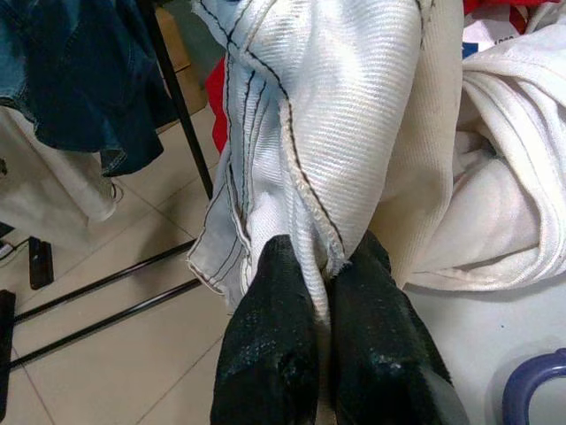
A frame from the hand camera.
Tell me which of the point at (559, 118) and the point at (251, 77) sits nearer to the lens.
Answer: point at (251, 77)
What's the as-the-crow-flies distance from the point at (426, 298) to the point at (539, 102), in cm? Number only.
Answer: 9.6
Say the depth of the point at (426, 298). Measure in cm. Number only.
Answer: 16.0
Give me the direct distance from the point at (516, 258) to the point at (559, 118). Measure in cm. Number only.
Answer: 6.0
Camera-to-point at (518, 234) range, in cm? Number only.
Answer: 14.7
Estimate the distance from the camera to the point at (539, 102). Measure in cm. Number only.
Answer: 15.1
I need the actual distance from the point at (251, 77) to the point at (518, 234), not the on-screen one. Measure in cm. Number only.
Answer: 12.5
